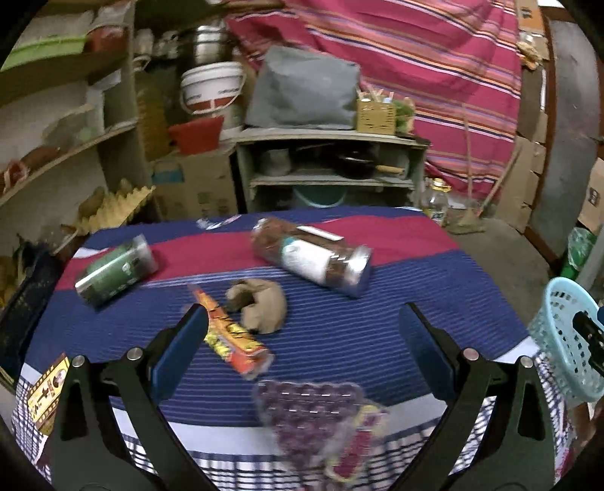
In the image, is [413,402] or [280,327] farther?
[280,327]

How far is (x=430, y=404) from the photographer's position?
14.2 cm

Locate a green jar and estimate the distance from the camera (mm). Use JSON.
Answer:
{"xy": [113, 270], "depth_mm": 232}

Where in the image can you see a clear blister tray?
[306,416]

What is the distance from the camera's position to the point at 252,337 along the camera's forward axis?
213 mm

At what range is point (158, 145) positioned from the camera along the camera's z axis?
784 millimetres

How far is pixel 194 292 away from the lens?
218mm

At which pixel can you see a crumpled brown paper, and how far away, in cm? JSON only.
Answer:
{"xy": [261, 304], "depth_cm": 21.0}

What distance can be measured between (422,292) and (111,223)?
803 mm

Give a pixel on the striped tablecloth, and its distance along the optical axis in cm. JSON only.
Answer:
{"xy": [340, 332], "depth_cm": 21.7}

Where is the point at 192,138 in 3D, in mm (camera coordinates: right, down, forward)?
(-410, -383, 743)

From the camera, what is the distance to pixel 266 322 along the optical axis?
20.6 cm

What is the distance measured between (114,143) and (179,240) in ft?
2.36

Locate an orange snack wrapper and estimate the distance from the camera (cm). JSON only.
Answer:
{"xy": [230, 336], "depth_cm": 19.0}

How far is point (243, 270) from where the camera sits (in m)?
0.29

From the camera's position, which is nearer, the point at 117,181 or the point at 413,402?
the point at 413,402

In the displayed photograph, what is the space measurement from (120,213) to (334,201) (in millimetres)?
917

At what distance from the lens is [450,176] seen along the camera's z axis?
1210 mm

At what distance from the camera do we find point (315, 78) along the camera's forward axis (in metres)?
0.73

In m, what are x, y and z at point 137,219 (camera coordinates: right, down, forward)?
(-0.656, -0.086, 0.764)

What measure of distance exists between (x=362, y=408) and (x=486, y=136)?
5.496 feet

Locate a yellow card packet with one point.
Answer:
(47, 393)

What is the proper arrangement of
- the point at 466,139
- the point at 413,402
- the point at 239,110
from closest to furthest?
the point at 413,402 → the point at 239,110 → the point at 466,139
